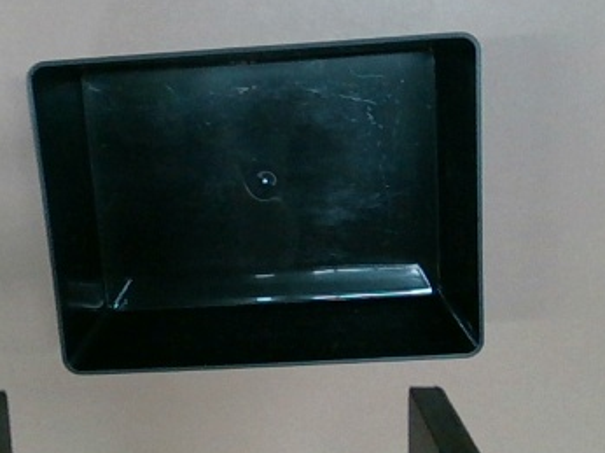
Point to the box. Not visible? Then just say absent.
266,336
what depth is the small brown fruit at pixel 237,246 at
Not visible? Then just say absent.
absent
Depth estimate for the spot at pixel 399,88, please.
56.5cm.
